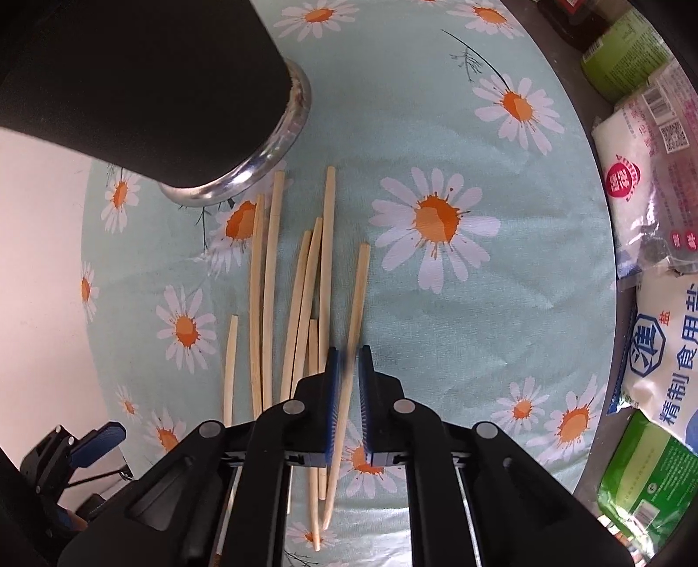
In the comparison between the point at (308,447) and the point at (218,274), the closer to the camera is the point at (308,447).
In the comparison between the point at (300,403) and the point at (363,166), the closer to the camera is the point at (300,403).
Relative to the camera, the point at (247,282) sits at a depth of 134 millimeters.
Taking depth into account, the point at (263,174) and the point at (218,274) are 60 millimeters apart.
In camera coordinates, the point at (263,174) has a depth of 132 millimeters.
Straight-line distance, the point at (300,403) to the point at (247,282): 78 millimeters.
